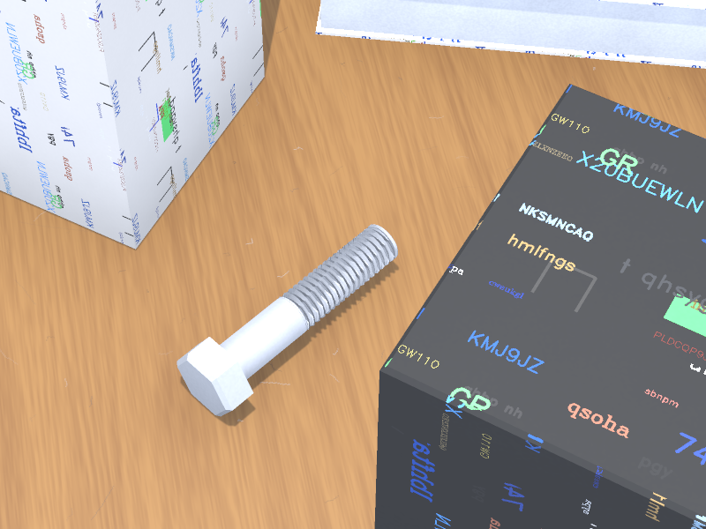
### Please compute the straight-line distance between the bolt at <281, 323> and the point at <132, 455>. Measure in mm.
52 mm

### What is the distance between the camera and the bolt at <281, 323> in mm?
457 mm

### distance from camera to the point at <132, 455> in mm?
450 mm

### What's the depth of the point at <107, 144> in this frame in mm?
454 mm

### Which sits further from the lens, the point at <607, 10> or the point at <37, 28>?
the point at <607, 10>

